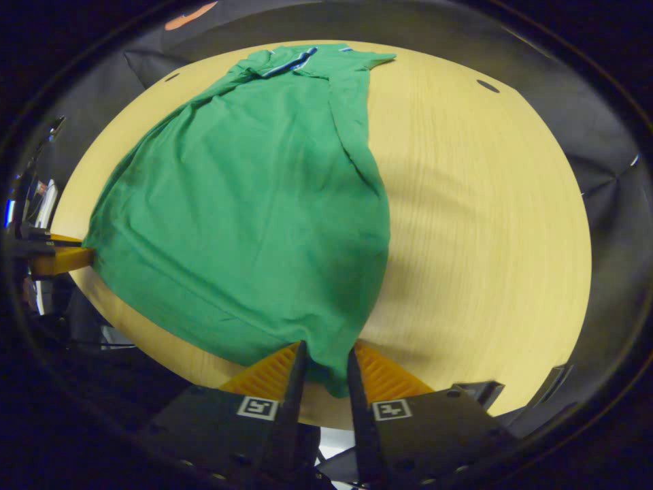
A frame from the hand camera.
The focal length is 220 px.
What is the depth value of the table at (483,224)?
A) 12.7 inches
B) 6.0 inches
B

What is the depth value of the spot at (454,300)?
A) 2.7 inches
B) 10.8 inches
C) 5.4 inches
C

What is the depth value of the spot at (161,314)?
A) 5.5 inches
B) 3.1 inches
A

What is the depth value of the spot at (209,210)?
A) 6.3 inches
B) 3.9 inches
A

